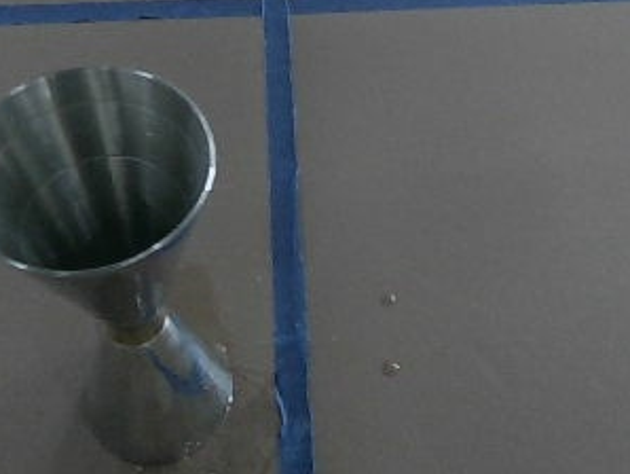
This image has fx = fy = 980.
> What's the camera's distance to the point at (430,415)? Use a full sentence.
From where the picture was taken, the point at (430,415) is about 28 centimetres away.
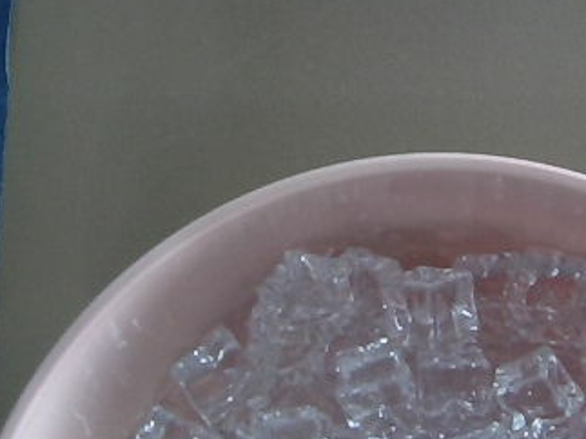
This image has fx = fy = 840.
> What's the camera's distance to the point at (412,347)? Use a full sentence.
From where the picture was taken, the point at (412,347) is about 23 centimetres away.
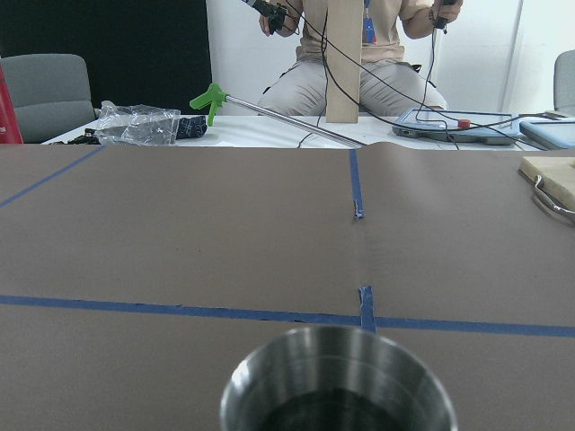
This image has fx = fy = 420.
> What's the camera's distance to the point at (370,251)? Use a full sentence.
From where the picture was taken, the point at (370,251) is about 37 centimetres away.
